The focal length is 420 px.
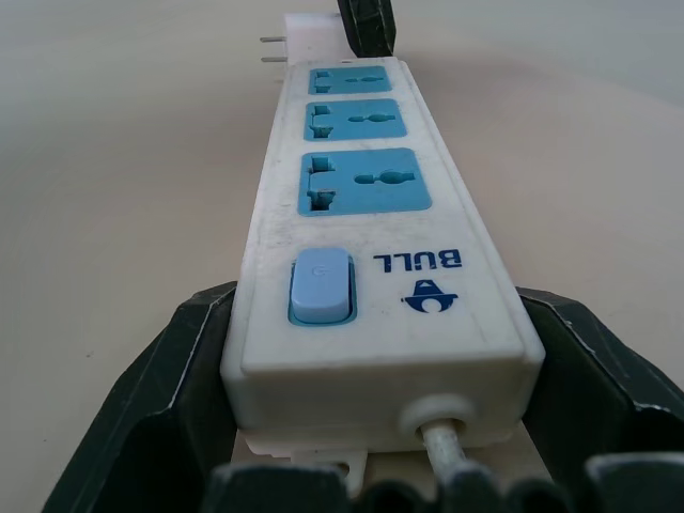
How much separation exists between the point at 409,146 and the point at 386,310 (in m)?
0.07

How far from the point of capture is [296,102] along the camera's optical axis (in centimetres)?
15.7

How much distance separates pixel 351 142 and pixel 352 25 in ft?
0.43

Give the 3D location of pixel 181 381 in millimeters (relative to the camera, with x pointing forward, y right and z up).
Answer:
(60, -22, -18)

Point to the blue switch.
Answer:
(317, 286)

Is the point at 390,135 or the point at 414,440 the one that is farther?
the point at 390,135

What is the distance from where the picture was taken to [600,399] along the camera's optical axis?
6.1cm

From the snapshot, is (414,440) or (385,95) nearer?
(414,440)

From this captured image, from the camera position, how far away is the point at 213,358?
6.9 centimetres

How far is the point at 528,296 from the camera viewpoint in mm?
79

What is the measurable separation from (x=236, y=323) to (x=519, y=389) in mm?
51

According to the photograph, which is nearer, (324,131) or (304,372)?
(304,372)

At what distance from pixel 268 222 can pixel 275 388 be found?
43 millimetres

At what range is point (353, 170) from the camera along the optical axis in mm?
116

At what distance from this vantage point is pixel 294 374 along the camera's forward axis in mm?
68

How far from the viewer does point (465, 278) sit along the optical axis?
0.08m

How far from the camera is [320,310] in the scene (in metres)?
0.07

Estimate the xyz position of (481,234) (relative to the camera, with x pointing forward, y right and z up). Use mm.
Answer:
(91, 31, 5)
